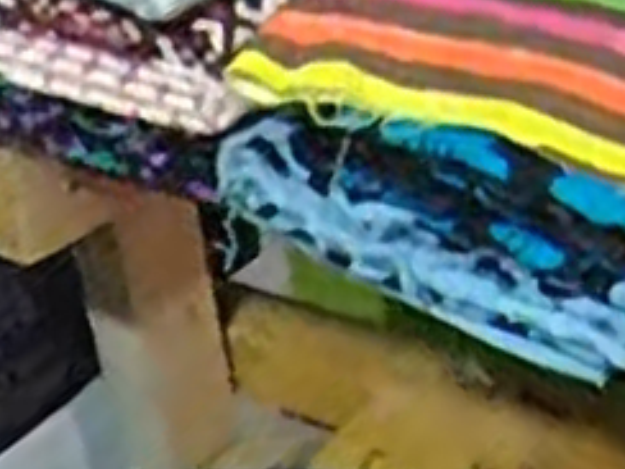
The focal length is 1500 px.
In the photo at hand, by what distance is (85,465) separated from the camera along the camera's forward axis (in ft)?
2.954

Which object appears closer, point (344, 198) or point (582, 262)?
point (582, 262)

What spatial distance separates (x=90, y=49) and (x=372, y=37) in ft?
0.446

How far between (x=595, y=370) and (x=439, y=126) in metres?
0.091

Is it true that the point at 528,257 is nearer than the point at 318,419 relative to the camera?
Yes

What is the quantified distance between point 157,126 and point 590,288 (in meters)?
0.194

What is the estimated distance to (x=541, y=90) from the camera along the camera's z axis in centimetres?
46.4

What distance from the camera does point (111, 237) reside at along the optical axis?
77.8 cm

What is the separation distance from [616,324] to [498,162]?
2.43 inches

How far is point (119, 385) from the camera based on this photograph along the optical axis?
834mm

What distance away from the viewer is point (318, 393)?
819mm

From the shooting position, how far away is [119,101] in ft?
1.900

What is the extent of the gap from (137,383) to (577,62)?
1.373 feet

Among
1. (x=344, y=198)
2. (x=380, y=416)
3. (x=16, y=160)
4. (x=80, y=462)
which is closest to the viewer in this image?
(x=344, y=198)

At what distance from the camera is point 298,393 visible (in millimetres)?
825

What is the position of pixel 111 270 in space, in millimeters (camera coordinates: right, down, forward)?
(-103, 18, 792)

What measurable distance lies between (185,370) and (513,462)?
18.4 cm

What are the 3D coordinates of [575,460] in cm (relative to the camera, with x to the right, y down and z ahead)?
(13.1, 11.3, 74.4)

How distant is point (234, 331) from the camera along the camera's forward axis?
834mm

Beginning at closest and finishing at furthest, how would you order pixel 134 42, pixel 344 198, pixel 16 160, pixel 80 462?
pixel 344 198 → pixel 134 42 → pixel 16 160 → pixel 80 462

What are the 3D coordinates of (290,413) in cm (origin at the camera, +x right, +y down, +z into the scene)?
(-1.1, 9.8, 83.0)

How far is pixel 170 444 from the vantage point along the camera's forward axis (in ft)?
2.731

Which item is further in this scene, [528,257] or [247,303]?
[247,303]
